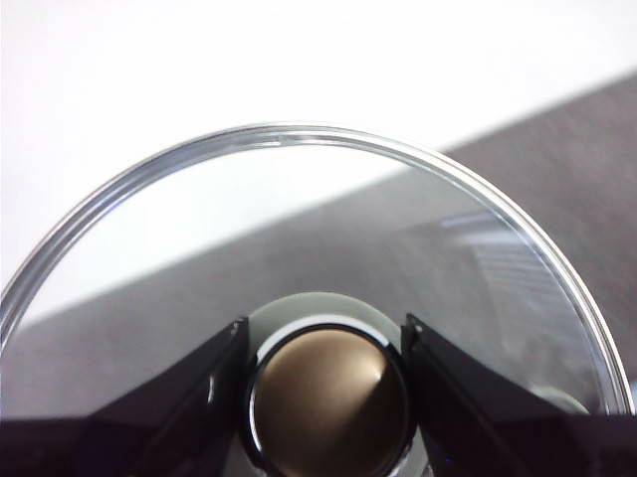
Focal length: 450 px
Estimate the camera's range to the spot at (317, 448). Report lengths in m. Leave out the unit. 0.103
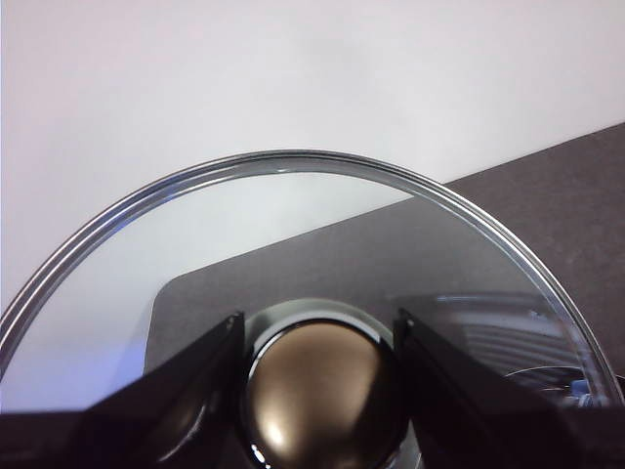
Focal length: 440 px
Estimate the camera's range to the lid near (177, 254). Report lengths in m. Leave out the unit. 0.762
